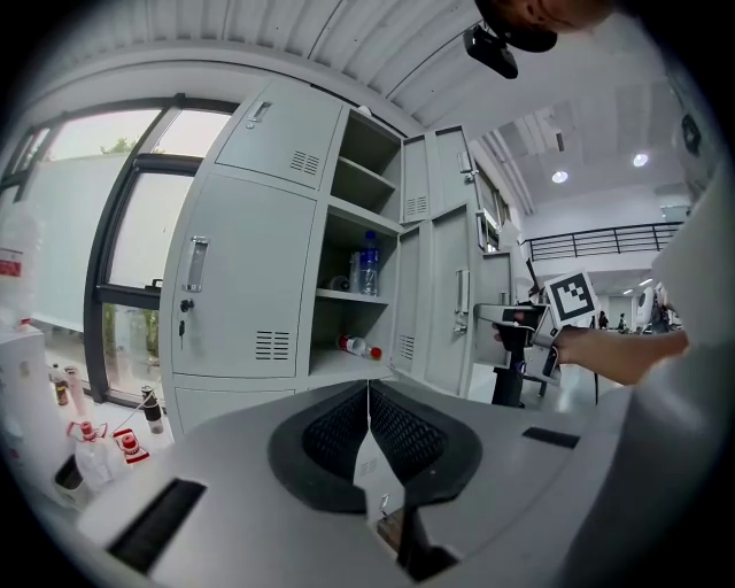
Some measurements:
[request] What's the distance from my viewpoint to the spot at <511, 384> (inches)? Digits only.
[reply] 44.7
[request] Determine whether the spot at <496, 276> is positioned at a distance of less than 10 inches from the camera.
[reply] Nope.
[request] Find the depth of the spot at <345, 389>. (in inches) Digits only.
[reply] 3.8
[request] What's the distance to the spot at <330, 148> from the camera position (inches)? Digits only.
[reply] 16.1
